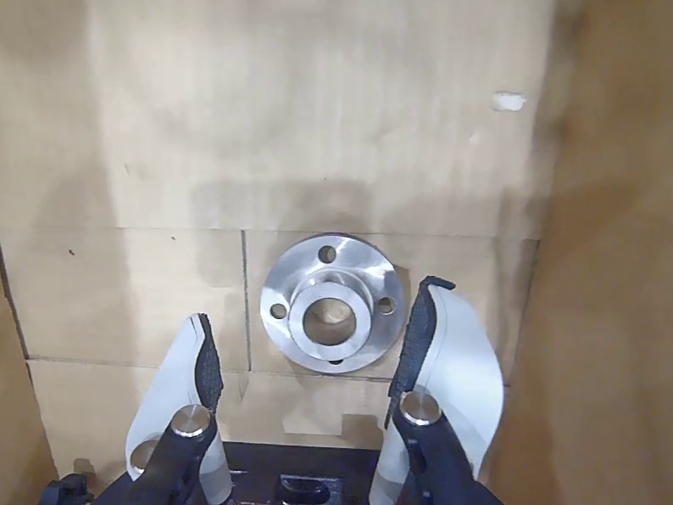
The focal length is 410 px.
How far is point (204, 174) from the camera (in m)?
0.154
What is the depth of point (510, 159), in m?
0.140
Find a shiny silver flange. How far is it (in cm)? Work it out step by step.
Pixel: (332, 306)
Endpoints: (269, 335), (395, 272)
Span in pixels = √((395 - 269)² + (335 - 272)²) = 141 px
Real span ≈ 5.7 cm
Distance = focal length × real span / span in pixels = 410 × 5.7 / 141 = 16.6 cm
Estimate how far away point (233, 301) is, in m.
0.172
